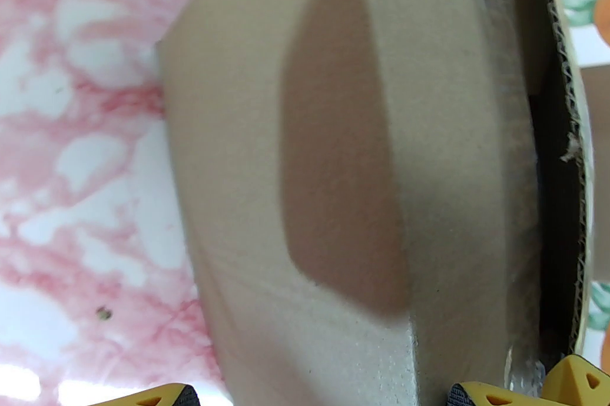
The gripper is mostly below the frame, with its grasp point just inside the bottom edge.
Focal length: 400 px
vertical distance from gripper axis to the small cardboard box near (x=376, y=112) (tool frame)? Reply in plain English.
Answer: According to the wrist camera, the small cardboard box sits relative to the claw's center line at 0.064 metres up.
what's the forward distance to the small cardboard box from the fingertips along the gripper's axis
Reply in plain English.
Answer: Along the gripper's pointing direction, the small cardboard box lies ahead of the fingertips by 0.019 metres.
Side of the small cardboard box with respect to the end effector: left or right? Reply in plain English.
Answer: The small cardboard box lies to the gripper's right.
